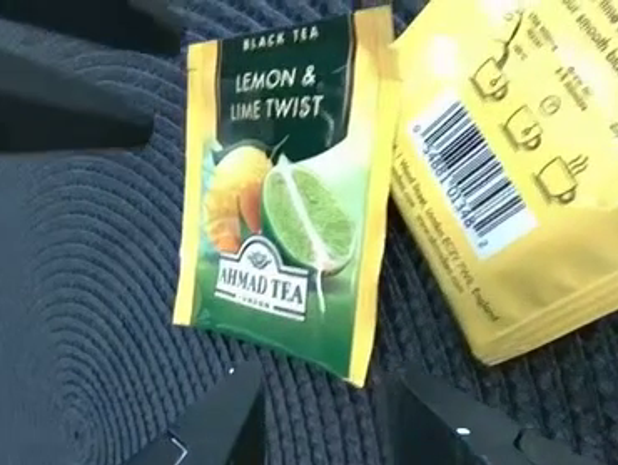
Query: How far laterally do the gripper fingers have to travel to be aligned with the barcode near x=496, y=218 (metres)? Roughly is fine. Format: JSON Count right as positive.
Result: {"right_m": 0.03}
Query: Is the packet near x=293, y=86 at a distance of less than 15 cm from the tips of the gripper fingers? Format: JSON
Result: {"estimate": true}
